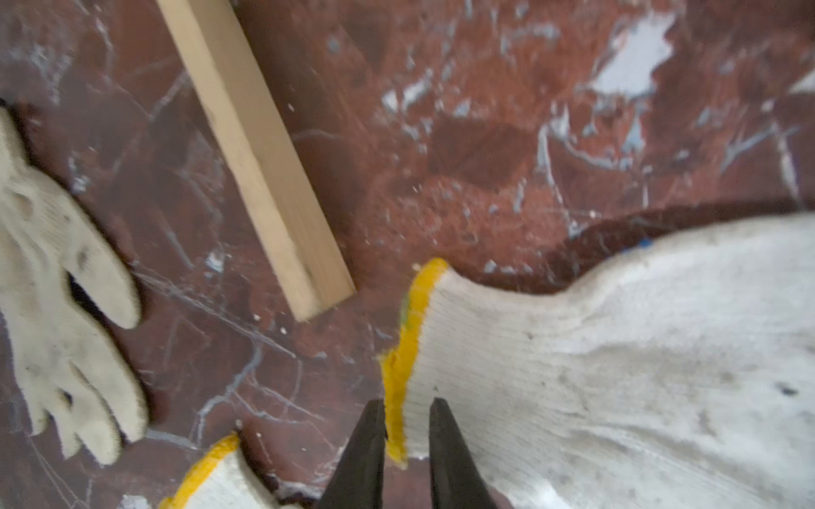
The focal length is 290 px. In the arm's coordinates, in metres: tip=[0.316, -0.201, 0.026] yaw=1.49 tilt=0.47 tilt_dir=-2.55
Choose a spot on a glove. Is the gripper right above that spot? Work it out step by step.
Glove: pixel (77, 382)
Where the gripper would land: (413, 400)
Offset right in the image ≈ -0.218 m
Offset up in the image ≈ -0.031 m (measured parallel to the ground, though from here the point appears above the landing spot)
Image right, in the arm's axes = (cos(yaw), sin(yaw)) = (cos(1.49), sin(1.49)) = (0.081, 0.997)
Image up, in the arm's axes = (-sin(yaw), cos(yaw)) = (-0.997, 0.081)
Move = offset right × image right + offset up × image up = -0.218 × (0.081, 0.997) + (-0.031) × (-0.997, 0.081) = (0.013, -0.220) m
New position = tip + move = (0.316, -0.201) + (0.013, -0.220) = (0.329, -0.421) m
Distance to move = √(0.013² + (-0.220)²) = 0.220 m
Lined up (within 0.02 m)? 0.220 ≥ 0.02, so no
